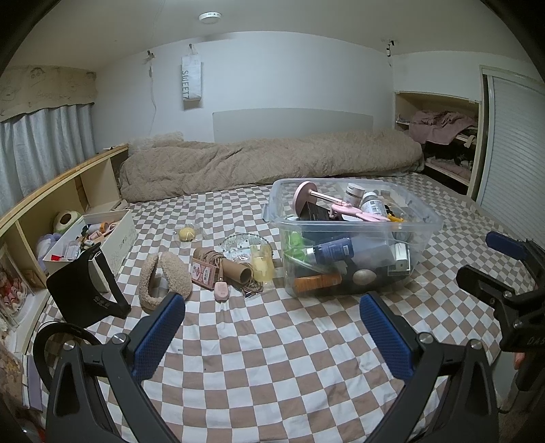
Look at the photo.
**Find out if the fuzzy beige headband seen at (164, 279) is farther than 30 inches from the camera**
No.

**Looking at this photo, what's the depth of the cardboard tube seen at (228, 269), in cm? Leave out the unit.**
39.0

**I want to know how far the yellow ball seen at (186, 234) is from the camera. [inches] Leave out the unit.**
21.3

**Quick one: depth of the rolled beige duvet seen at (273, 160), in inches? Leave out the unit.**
36.6

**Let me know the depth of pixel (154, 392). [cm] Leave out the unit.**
17.9

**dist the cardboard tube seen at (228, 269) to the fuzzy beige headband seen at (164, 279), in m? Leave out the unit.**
0.152

